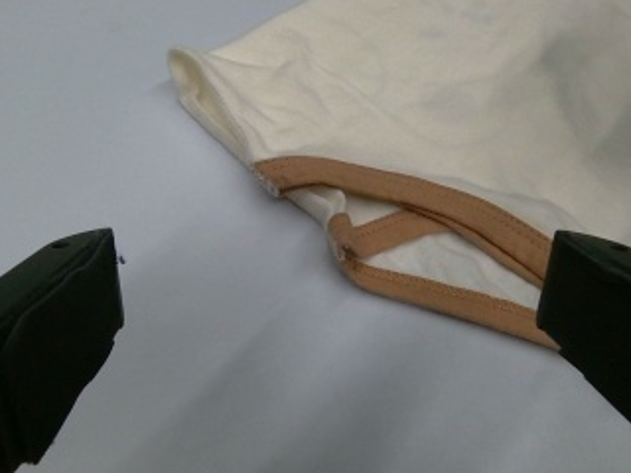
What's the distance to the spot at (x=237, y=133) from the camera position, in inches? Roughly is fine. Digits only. 6
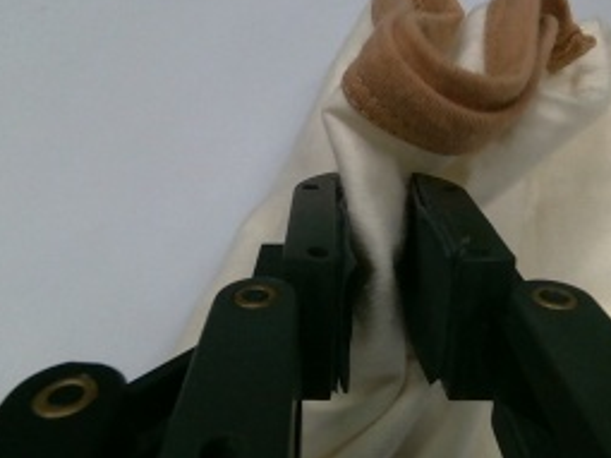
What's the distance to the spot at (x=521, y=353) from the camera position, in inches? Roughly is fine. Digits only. 3
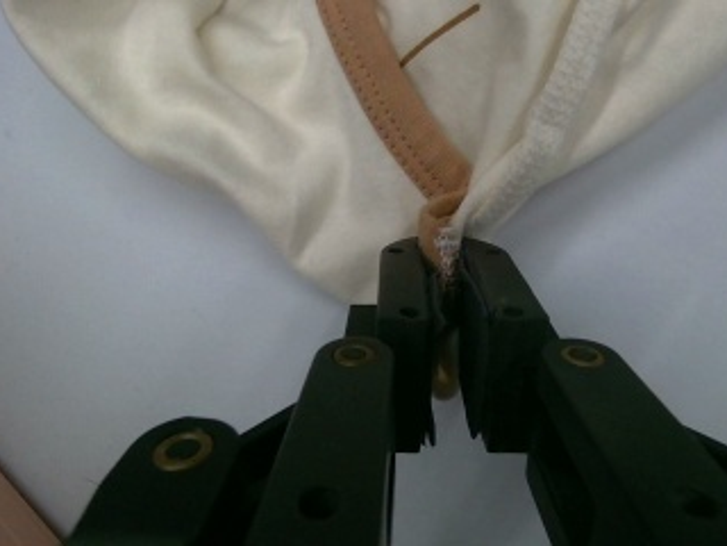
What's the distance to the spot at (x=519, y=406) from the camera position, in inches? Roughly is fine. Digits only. 3
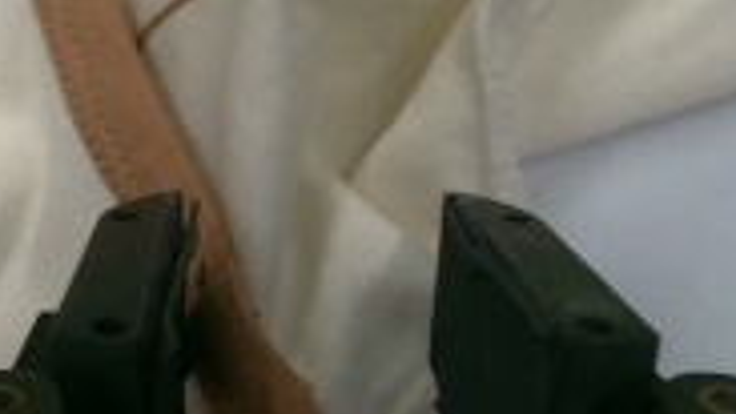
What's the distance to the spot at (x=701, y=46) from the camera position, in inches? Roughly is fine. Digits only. 5
